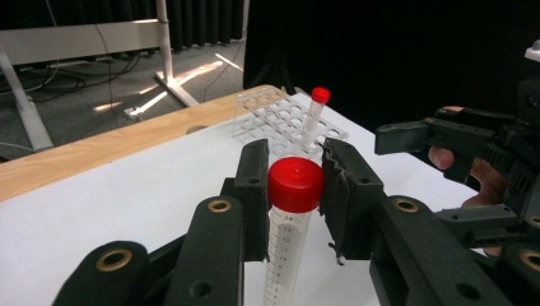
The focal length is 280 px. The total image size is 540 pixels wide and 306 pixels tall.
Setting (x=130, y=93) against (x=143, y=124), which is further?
(x=130, y=93)

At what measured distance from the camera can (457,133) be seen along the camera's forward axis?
0.680ft

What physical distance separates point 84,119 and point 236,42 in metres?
1.56

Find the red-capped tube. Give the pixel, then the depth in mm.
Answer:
(288, 236), 99 mm

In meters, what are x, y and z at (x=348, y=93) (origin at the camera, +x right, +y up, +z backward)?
(0.348, 0.266, -1.230)

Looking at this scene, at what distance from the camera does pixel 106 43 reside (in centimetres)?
146.9

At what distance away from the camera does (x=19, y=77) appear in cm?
160.5

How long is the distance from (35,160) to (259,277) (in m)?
0.35

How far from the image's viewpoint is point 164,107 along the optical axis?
1589 millimetres

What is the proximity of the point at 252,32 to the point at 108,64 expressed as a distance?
3.643 feet

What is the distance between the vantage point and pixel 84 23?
5.485ft

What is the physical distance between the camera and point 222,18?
2328 millimetres

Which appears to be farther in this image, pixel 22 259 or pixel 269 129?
pixel 269 129

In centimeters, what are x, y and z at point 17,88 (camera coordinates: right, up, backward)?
(-117.4, 30.2, -127.6)

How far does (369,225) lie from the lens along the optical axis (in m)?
0.08

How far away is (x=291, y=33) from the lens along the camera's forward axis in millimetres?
1447

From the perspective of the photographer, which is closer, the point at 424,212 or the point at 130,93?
the point at 424,212

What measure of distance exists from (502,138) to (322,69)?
1207 mm
